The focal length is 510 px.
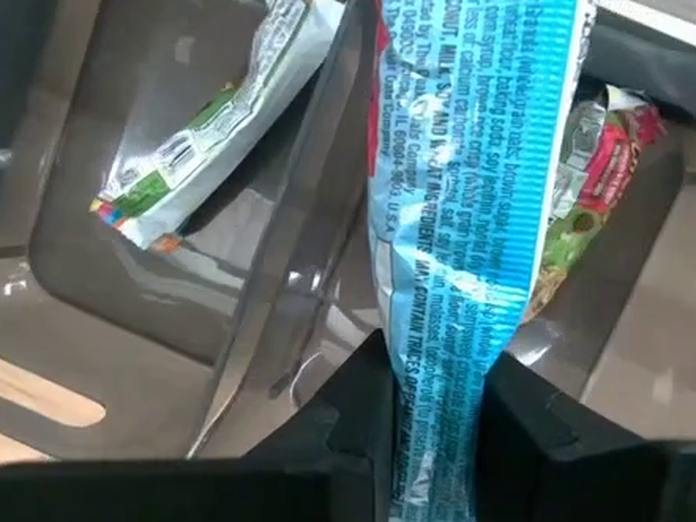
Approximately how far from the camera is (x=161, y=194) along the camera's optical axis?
8.05 inches

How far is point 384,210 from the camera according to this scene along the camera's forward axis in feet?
0.24

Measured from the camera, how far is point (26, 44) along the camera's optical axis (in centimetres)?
22.9

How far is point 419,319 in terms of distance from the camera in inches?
2.98

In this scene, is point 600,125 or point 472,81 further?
point 600,125

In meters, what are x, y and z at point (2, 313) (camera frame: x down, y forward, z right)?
(0.022, 0.223, -0.146)

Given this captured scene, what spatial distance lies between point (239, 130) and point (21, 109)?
0.12 meters

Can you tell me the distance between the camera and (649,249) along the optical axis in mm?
201

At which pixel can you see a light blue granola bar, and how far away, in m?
[467, 245], 0.071 m

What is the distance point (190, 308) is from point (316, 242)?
0.07 metres

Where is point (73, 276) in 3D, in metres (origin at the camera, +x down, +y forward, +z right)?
(0.008, 0.247, -0.129)

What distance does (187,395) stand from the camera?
0.806 feet

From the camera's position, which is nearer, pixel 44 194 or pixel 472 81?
pixel 472 81

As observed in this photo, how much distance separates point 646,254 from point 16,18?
0.920 feet

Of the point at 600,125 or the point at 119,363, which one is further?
the point at 119,363

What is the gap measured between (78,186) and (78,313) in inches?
2.35

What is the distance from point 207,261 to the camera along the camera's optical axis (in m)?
0.23

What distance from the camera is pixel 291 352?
9.12 inches
